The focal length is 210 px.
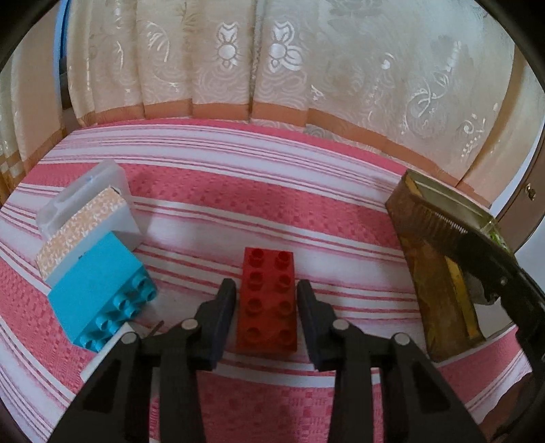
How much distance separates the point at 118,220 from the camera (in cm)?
10.7

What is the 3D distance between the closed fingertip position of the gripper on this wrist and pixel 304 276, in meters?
0.030

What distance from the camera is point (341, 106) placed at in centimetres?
28.2

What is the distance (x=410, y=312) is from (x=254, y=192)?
17.9 centimetres

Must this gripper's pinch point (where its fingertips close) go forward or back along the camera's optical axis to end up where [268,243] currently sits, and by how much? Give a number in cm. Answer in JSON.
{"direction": "forward", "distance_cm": 2.7}

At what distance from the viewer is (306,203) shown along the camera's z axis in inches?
7.74

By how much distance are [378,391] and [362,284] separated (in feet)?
0.276

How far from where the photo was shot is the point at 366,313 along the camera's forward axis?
13.1cm

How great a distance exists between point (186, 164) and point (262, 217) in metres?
0.111

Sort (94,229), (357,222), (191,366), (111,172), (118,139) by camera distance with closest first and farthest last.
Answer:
(191,366) < (94,229) < (111,172) < (357,222) < (118,139)

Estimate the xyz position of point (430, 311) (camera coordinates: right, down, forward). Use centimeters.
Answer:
(13.5, 6.5, 12.2)

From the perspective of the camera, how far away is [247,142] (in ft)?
0.848

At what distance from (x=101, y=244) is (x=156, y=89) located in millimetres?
301

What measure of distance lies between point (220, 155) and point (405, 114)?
0.326m

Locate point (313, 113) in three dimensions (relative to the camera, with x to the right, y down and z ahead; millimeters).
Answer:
(80, -204, 309)

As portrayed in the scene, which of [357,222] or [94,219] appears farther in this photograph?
[357,222]

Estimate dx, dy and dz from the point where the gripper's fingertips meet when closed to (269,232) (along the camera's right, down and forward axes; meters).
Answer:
(0.003, -0.035, 0.034)

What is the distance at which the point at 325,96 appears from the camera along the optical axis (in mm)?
279

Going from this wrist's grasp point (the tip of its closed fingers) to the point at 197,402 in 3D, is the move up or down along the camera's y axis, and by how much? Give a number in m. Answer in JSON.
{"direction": "down", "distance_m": 0.017}

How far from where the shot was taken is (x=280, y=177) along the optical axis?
21.7cm

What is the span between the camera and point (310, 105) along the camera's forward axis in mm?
296

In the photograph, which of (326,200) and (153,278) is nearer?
(153,278)

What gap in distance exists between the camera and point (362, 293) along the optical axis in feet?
0.463

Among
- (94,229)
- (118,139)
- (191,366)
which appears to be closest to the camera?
(191,366)

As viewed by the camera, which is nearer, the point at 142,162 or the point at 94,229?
the point at 94,229

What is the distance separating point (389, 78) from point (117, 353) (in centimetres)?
40.5

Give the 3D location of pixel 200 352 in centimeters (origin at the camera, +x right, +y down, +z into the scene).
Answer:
(-2.5, 4.4, 6.5)
